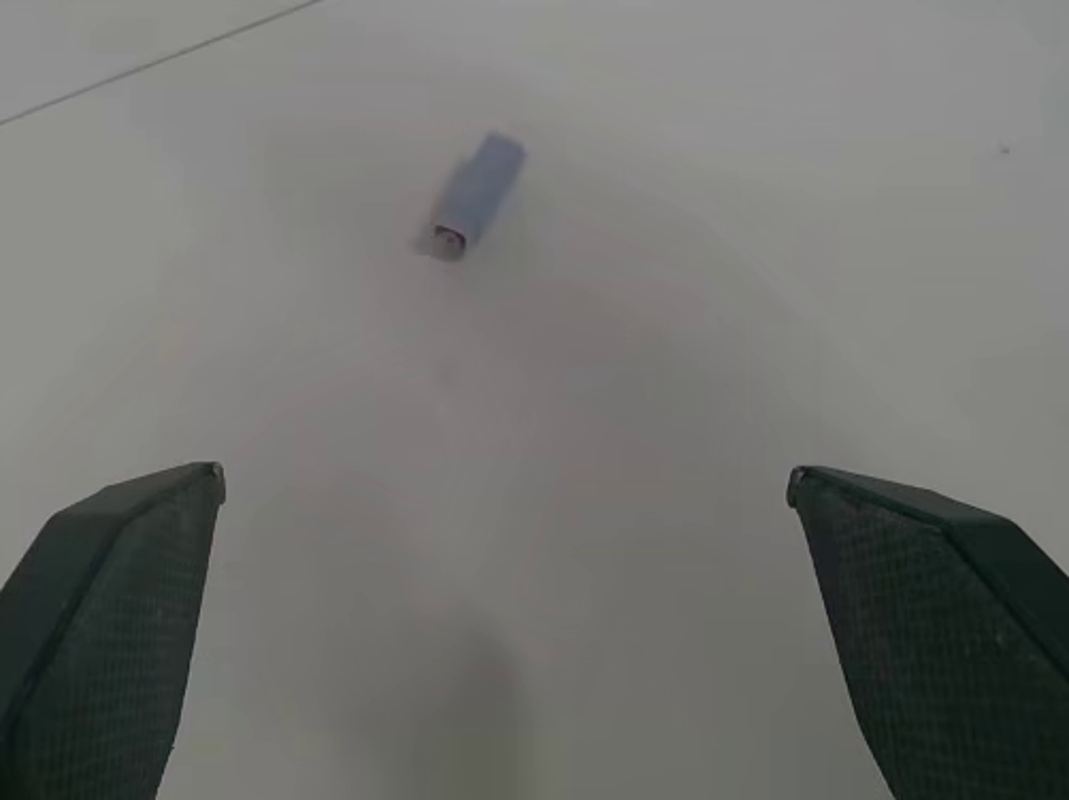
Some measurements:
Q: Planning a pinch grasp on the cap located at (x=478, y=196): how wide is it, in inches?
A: Approximately 0.6in.
